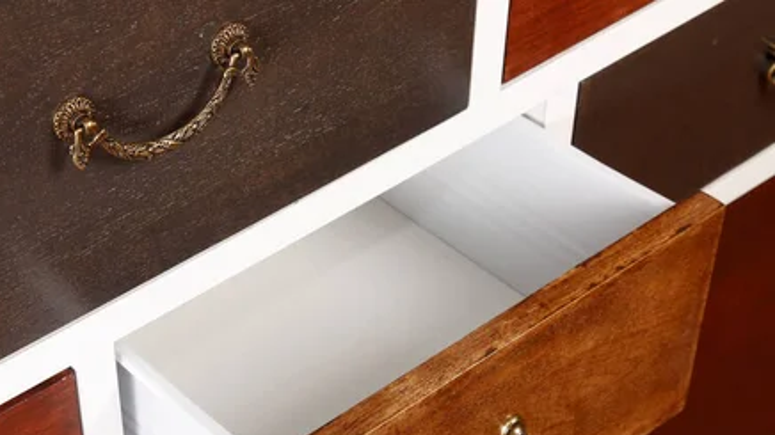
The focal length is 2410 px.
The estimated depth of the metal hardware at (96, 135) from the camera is 1151 mm.
